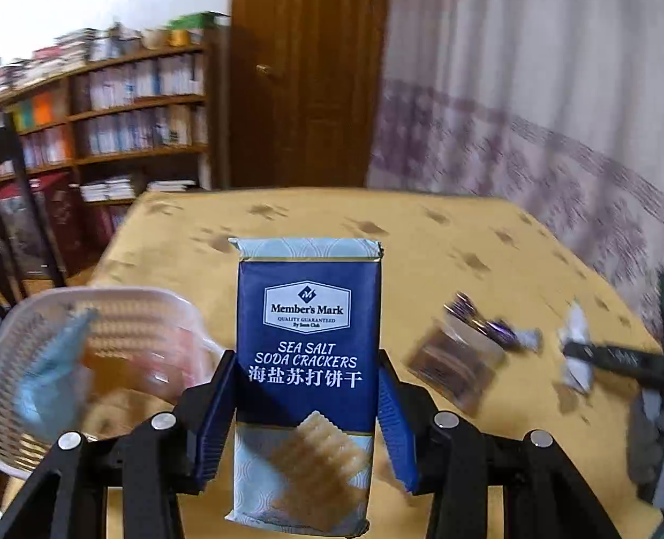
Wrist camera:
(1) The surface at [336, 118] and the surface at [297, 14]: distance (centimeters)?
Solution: approx 63.1 cm
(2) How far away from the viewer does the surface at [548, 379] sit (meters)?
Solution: That's 0.288 m.
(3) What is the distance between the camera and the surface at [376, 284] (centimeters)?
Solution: I'd say 11.0 cm.
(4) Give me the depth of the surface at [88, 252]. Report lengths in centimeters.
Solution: It's 157.9 cm away.
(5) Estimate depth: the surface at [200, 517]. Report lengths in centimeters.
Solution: The surface at [200, 517] sits about 15.5 cm away.
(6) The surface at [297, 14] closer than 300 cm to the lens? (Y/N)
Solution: Y
